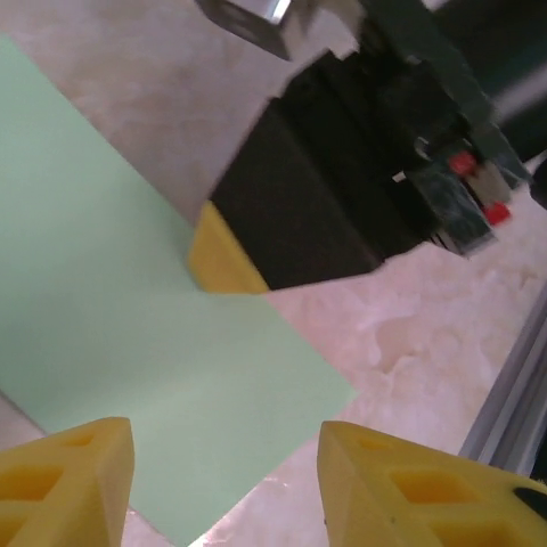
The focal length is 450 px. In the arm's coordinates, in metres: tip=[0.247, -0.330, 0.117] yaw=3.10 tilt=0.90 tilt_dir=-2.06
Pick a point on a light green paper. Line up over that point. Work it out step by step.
Light green paper: pixel (14, 230)
Spot straight below the gripper: (104, 435)
Offset right in the picture ≈ -0.045 m
Offset up in the picture ≈ 0.080 m
Picture right, in the arm's axes = (cos(yaw), sin(yaw)) = (cos(3.10), sin(3.10)) = (-0.999, 0.042)
Picture up, in the arm's axes = (-sin(yaw), cos(yaw)) = (-0.042, -0.999)
Move = offset right * picture right + offset up * picture up = -0.045 * (-0.999, 0.042) + 0.080 * (-0.042, -0.999) = (0.042, -0.082) m
Goal = tip + move = (0.247, -0.330) + (0.042, -0.082) = (0.289, -0.412) m
Length of the move = sqrt(0.042^2 + (-0.082)^2) = 0.092 m
Lined up already (within 0.02 m)? 0.092 >= 0.02, so no
